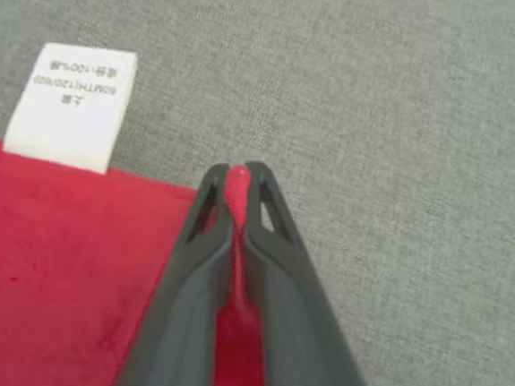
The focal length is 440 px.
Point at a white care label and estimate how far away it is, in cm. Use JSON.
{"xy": [67, 115], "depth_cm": 10.9}
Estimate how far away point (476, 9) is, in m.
0.222
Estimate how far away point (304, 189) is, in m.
0.166
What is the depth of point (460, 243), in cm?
16.9
